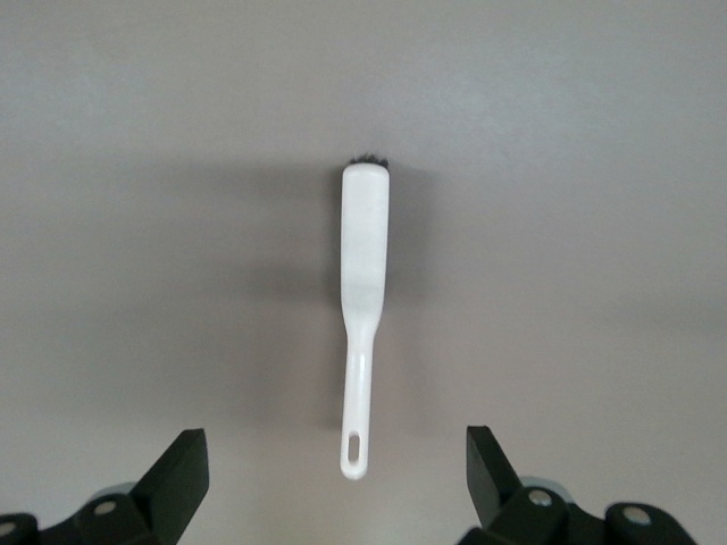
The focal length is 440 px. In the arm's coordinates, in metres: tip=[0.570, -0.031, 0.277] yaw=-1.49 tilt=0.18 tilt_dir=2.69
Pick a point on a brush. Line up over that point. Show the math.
Brush: at (366, 261)
Where the gripper would land: (374, 272)
Gap right in the picture ≈ -0.007 m
Gap up in the picture ≈ 0.010 m
Picture right, in the arm's axes = (cos(yaw), sin(yaw)) = (cos(-1.49), sin(-1.49)) = (0.081, -0.997)
Picture up, in the arm's axes = (-sin(yaw), cos(yaw)) = (0.997, 0.081)
Move = gap right × picture right + gap up × picture up = -0.007 × (0.081, -0.997) + 0.010 × (0.997, 0.081) = (0.009, 0.008) m
Target = tip + move = (0.570, -0.031) + (0.009, 0.008) = (0.579, -0.023) m
Length of the move = √(0.009² + 0.008²) = 0.012 m
Lined up before the move (within 0.02 m)? 0.012 < 0.02, so yes
